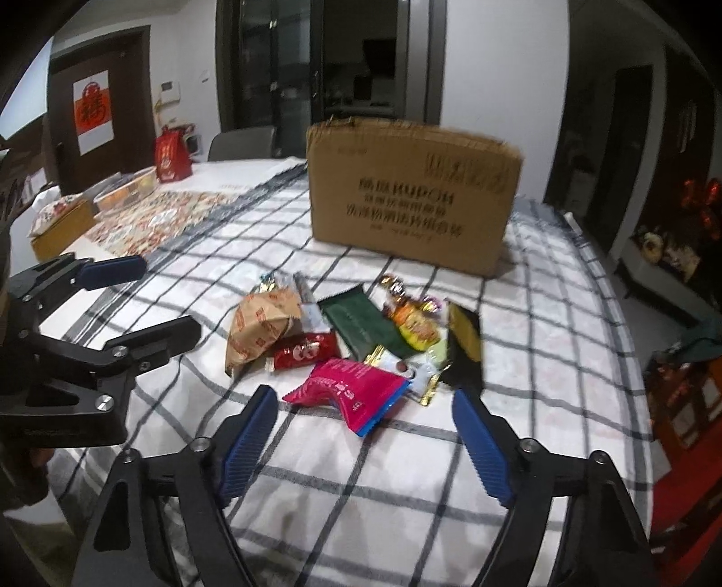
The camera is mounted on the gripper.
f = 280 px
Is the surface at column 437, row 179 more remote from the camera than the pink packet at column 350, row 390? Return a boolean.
True
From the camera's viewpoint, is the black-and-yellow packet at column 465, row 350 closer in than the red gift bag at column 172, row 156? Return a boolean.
True
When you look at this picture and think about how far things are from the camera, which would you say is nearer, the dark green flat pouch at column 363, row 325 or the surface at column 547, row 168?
The dark green flat pouch at column 363, row 325
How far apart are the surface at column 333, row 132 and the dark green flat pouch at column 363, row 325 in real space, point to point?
20.3 centimeters
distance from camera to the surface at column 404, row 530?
12.9 centimeters
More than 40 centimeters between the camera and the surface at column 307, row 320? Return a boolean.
False
